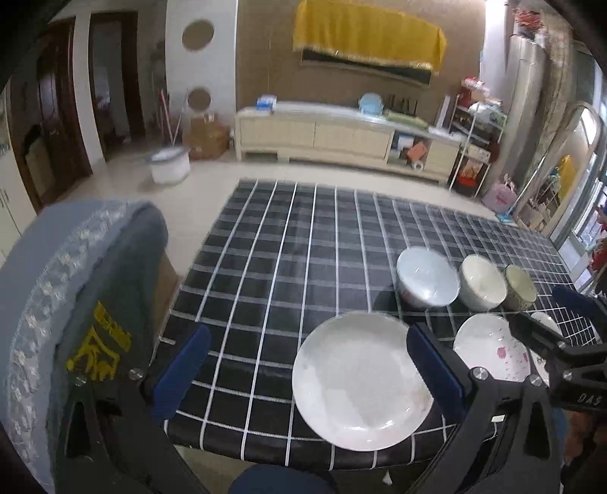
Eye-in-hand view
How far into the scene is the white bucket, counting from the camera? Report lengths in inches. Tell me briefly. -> Depth: 50.6 inches.
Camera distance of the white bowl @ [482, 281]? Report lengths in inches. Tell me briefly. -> Roughly 14.5 inches.
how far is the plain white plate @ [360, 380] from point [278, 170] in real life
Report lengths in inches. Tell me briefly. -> Estimated: 61.2 inches.
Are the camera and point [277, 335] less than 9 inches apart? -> nope
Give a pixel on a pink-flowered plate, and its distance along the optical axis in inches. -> [493, 346], 11.4 inches
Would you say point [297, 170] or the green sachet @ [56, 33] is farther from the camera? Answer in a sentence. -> I can't tell, because I don't see any green sachet.
